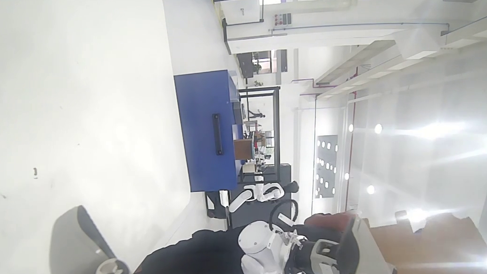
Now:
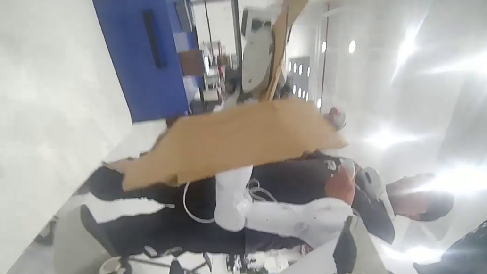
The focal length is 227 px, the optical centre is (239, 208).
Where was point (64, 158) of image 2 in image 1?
[149, 226]
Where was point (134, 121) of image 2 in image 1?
[192, 191]
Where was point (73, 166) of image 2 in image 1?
[152, 232]
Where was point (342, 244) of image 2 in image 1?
on the gripper
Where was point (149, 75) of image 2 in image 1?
[210, 159]
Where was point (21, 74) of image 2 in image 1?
[135, 165]
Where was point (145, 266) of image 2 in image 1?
out of view
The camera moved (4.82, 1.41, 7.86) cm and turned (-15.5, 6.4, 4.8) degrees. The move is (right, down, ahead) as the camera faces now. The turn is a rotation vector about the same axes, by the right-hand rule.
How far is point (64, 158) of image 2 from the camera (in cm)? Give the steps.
In image 1: (149, 226)
Lens distortion: too large to triangulate
Estimated depth ≈ 35.7 cm
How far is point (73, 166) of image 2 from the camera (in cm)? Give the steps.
In image 1: (152, 232)
Lens distortion: too large to triangulate
Estimated depth ≈ 37.8 cm
